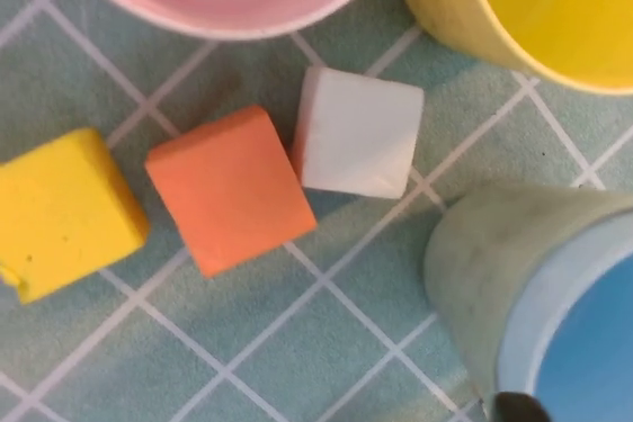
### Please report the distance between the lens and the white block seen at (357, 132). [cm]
20.0 centimetres.

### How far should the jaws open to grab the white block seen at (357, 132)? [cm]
3.5 centimetres.

